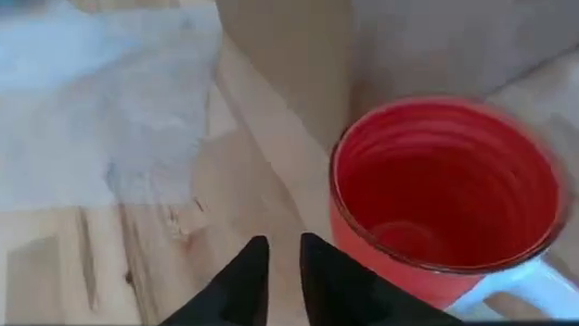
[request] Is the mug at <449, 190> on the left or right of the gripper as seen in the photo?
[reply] Right!
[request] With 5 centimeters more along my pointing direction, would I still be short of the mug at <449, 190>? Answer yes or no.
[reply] yes
